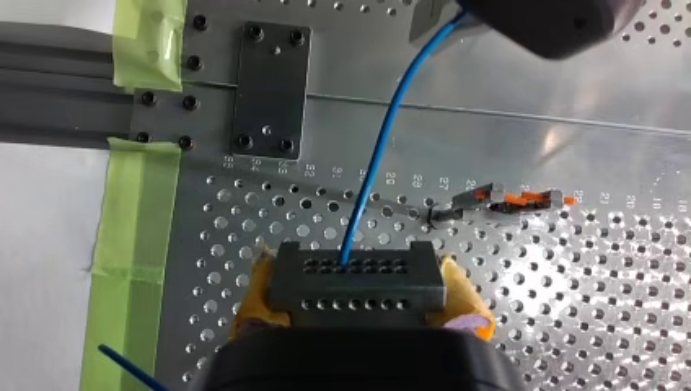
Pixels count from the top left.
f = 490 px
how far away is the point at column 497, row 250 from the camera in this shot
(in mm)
About 363mm

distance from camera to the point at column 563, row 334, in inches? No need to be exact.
About 14in

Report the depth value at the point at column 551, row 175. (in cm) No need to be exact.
About 37cm

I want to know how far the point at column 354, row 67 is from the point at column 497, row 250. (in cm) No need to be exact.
About 17cm

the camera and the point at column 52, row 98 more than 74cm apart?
Nope

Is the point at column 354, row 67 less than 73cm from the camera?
Yep

